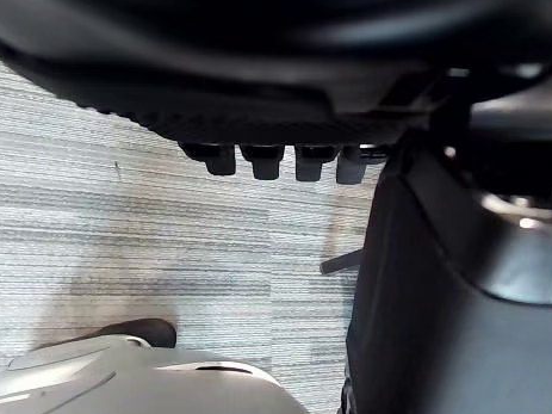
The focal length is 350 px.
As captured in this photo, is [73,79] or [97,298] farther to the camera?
[97,298]

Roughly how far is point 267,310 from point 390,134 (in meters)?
0.546

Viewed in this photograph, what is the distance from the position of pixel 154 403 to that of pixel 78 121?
1.796ft

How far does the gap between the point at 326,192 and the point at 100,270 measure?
386 mm

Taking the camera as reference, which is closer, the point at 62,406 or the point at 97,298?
the point at 62,406

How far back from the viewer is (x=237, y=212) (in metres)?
0.596

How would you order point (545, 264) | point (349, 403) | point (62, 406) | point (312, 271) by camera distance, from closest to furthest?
point (545, 264) < point (349, 403) < point (62, 406) < point (312, 271)

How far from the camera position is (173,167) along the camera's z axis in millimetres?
576

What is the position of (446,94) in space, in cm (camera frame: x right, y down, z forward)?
(2.5, -1.7, 5.2)

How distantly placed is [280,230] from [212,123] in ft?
1.798

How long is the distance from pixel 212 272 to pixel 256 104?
1.736 ft

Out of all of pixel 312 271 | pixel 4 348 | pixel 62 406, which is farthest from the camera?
pixel 312 271

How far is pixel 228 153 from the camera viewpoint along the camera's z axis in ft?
0.391

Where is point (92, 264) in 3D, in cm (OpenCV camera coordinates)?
(-25.9, 8.1, 51.6)

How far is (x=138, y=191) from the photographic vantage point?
552 mm

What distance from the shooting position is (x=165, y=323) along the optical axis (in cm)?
52.4

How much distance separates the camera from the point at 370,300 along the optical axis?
60 millimetres

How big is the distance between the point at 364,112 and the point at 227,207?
0.543 m

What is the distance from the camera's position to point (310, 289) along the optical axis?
61.0cm

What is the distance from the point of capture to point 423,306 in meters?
0.047

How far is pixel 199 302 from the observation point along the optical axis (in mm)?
550

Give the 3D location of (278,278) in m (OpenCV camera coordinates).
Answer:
(0.003, 0.120, 0.596)

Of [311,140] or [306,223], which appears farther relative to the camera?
[306,223]
